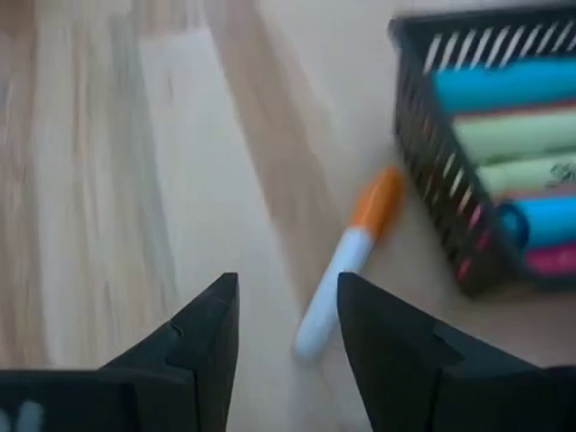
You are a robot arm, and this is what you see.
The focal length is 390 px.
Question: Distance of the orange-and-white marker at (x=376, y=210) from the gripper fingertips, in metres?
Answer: 0.064 metres.

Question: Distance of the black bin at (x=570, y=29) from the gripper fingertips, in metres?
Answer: 0.160 metres.

